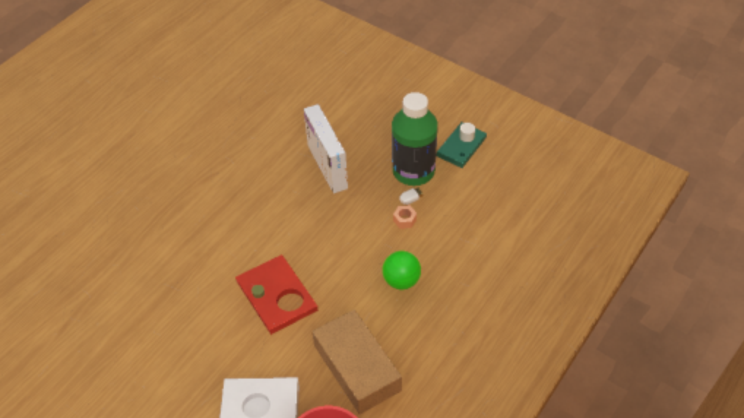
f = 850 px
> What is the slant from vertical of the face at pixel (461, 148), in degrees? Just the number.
87
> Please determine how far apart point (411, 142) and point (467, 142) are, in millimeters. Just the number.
124
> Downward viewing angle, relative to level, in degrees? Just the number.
51
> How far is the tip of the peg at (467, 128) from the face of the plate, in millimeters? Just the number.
16
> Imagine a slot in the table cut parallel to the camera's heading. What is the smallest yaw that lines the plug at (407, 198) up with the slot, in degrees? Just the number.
61
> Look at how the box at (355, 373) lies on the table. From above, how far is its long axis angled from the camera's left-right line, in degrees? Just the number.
59
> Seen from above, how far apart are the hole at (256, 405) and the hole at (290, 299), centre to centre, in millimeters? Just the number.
143
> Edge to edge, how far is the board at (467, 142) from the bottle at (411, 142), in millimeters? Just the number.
10
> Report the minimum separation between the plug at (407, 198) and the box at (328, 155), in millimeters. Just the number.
69
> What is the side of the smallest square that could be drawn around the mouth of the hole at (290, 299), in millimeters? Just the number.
31
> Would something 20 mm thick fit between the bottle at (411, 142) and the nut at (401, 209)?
Yes
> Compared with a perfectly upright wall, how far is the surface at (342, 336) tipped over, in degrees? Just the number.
90
